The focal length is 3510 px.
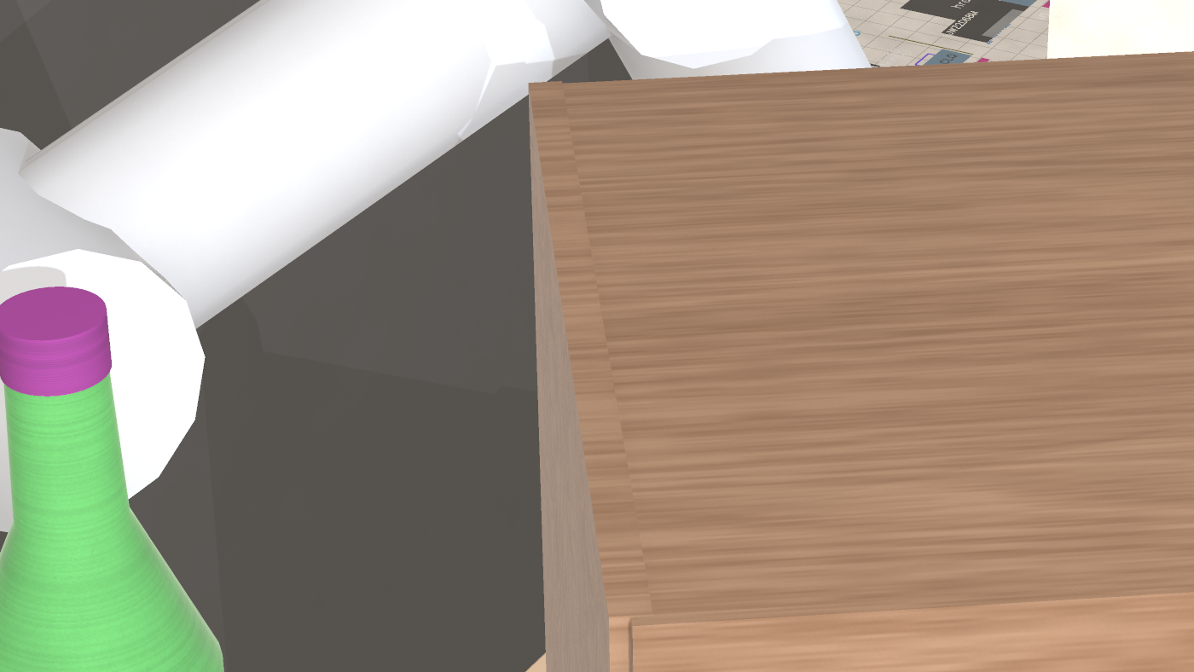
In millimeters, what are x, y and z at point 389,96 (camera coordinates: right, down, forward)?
(-62, -72, 1053)

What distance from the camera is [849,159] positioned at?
0.97 m

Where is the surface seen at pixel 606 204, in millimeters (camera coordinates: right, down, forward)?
(3, -36, 948)

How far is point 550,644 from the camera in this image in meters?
1.07

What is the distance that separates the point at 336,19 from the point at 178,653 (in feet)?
0.67

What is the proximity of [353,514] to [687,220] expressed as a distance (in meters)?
0.69

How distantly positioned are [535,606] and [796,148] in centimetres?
83.3

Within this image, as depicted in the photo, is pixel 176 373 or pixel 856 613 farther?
pixel 176 373

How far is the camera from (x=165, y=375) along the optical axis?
103.3 cm

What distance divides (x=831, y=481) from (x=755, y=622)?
0.06 metres

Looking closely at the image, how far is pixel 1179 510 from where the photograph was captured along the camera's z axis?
0.81m

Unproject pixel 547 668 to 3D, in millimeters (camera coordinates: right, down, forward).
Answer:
(-15, 104, 1102)

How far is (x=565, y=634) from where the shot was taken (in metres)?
0.97

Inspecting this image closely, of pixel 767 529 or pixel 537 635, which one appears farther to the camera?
pixel 537 635

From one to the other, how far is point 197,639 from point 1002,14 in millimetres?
2710

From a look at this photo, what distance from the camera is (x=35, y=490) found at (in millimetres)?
947

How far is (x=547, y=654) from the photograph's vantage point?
1103 mm

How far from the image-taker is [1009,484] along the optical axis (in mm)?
818

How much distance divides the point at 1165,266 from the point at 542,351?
196mm

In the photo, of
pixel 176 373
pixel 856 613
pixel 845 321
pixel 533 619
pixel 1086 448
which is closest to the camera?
pixel 856 613

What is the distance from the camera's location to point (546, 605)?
1.09 m

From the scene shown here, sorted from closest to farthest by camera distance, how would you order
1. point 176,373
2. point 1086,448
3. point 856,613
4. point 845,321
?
point 856,613 → point 1086,448 → point 845,321 → point 176,373
